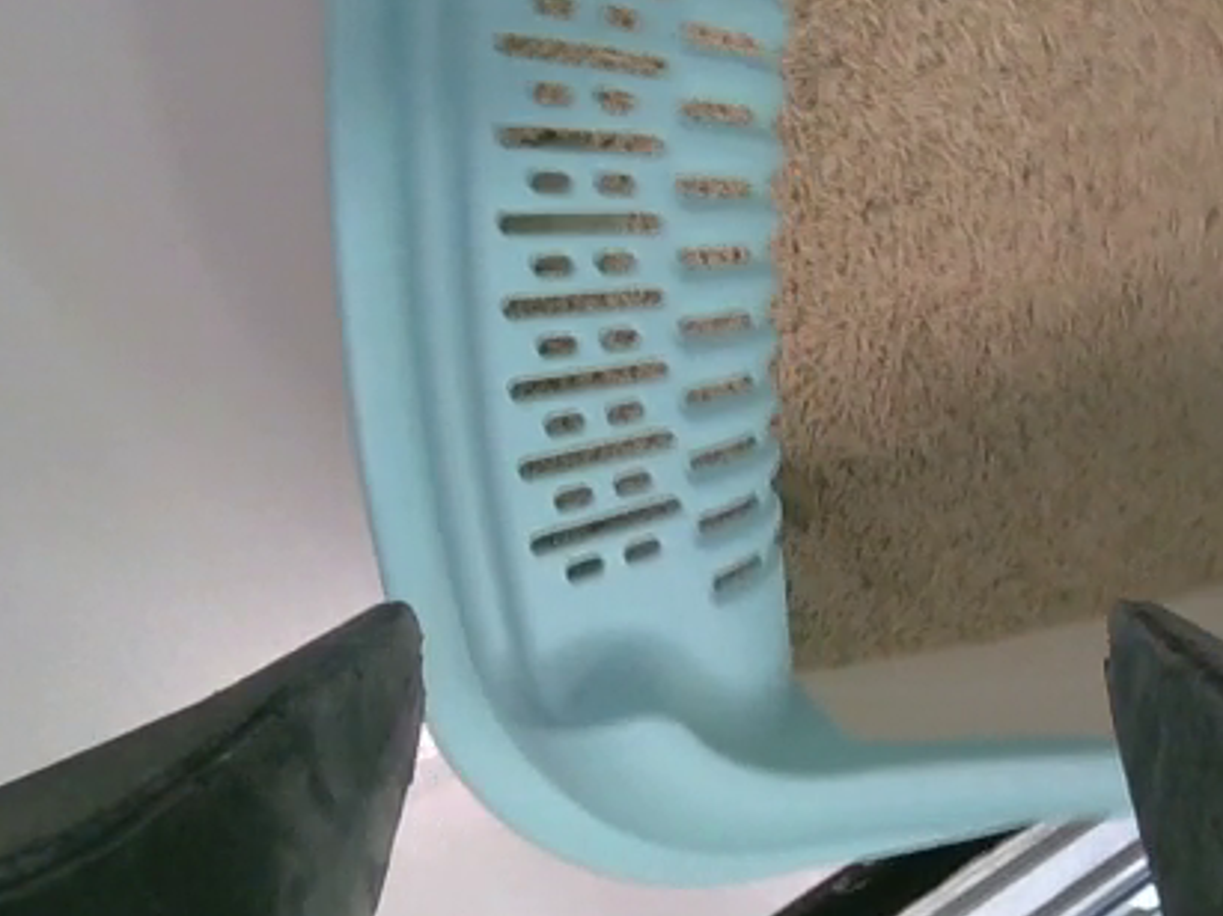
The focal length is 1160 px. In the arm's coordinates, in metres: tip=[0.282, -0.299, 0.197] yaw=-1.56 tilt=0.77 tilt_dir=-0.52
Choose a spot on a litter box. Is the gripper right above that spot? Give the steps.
Litter box: pixel (569, 456)
Where the gripper would land: (586, 501)
Offset right in the picture ≈ -0.002 m
Offset up in the picture ≈ 0.009 m
Picture right, in the arm's axes = (cos(yaw), sin(yaw)) = (cos(-1.56), sin(-1.56)) = (0.011, -1.000)
Picture up, in the arm's axes = (-sin(yaw), cos(yaw)) = (1.000, 0.011)
Move = offset right × picture right + offset up × picture up = -0.002 × (0.011, -1.000) + 0.009 × (1.000, 0.011) = (0.009, 0.002) m
Target = tip + move = (0.282, -0.299) + (0.009, 0.002) = (0.291, -0.297) m
Length of the move = √(0.009² + 0.002²) = 0.009 m
Lined up (within 0.02 m)? 0.009 < 0.02, so yes
